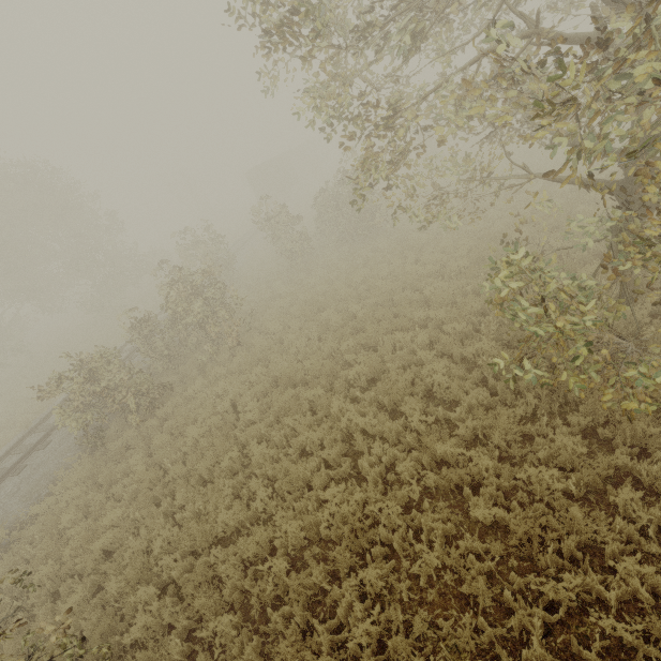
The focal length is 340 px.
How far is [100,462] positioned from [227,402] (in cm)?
447

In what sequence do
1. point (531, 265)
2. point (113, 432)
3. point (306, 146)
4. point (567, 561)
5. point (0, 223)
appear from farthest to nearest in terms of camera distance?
point (306, 146), point (0, 223), point (113, 432), point (531, 265), point (567, 561)

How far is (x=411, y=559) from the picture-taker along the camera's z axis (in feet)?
18.5

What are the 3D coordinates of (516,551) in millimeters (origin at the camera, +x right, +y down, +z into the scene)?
(2829, 3347, 5229)

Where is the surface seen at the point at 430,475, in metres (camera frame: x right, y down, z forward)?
(1.85, 2.68, 6.39)

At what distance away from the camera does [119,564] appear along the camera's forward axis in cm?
763

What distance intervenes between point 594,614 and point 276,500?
5449 mm

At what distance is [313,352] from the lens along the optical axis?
11896mm

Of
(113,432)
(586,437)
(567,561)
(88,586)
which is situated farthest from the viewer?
(113,432)

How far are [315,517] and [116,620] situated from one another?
409 centimetres

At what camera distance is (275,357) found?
12251mm

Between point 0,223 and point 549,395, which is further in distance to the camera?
point 0,223

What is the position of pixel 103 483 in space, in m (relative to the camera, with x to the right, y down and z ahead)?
(-6.58, 4.43, 9.82)

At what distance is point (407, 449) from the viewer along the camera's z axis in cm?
739

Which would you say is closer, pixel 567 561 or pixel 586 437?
pixel 567 561

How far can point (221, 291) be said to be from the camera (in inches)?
575

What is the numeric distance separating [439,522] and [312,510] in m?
2.46

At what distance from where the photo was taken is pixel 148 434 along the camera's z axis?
455 inches

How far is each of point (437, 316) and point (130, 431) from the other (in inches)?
418

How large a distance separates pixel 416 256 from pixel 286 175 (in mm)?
31846

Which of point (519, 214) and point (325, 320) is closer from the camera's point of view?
point (519, 214)

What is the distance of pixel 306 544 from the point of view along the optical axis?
6349 mm

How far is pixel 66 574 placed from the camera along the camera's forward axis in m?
7.86
